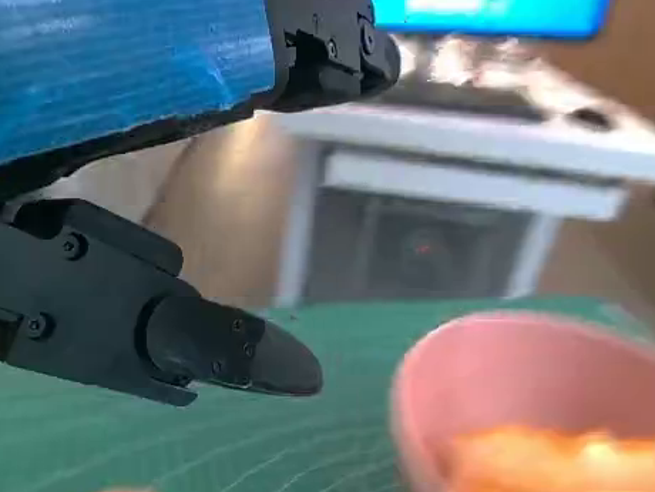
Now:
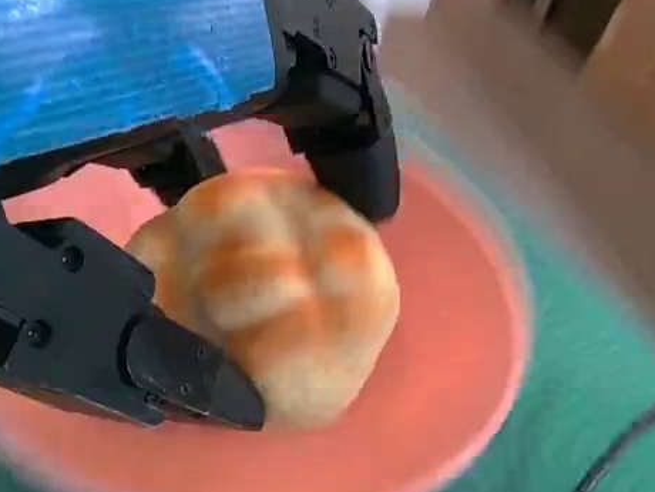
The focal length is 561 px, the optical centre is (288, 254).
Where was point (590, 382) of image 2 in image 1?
out of view
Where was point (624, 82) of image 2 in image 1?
out of view
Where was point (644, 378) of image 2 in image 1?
out of view
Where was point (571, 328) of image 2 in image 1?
out of view
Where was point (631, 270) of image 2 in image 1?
out of view
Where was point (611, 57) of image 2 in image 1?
out of view
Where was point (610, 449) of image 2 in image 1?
out of view
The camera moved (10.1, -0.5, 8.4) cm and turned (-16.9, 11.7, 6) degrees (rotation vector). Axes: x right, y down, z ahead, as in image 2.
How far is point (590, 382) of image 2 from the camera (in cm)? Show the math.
Match in image 1: out of view, so can't triangulate
Depth by eye ≈ 30.1 cm
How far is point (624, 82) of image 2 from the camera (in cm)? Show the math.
Match in image 1: out of view, so can't triangulate
Depth by eye ≈ 208.7 cm
